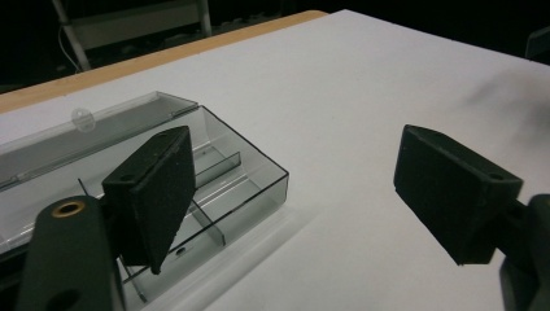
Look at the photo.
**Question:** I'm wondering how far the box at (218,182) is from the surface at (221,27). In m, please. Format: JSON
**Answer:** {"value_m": 2.201}

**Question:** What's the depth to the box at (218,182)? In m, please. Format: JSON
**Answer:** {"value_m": 0.251}

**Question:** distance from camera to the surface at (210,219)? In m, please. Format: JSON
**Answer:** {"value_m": 0.218}

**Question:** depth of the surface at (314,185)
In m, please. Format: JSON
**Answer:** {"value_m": 0.258}

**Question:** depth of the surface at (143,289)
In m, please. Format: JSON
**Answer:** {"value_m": 0.166}

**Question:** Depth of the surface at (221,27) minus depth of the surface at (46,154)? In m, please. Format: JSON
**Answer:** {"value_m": 1.895}

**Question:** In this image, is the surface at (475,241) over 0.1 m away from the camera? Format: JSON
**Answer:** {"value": false}

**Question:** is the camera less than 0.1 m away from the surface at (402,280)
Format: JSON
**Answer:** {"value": false}

